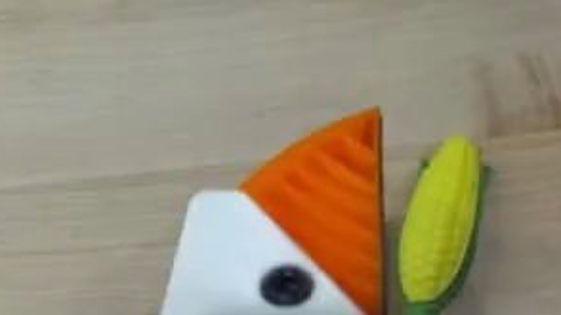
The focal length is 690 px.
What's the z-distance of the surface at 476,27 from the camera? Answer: 28.8 centimeters.
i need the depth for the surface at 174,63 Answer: 30.8 centimeters.
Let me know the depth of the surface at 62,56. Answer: 31.9 centimeters.
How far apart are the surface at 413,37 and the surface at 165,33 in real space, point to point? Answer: 10.9 centimeters.
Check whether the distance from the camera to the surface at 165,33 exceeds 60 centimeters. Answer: No.
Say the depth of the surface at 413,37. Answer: 29.2 centimeters.
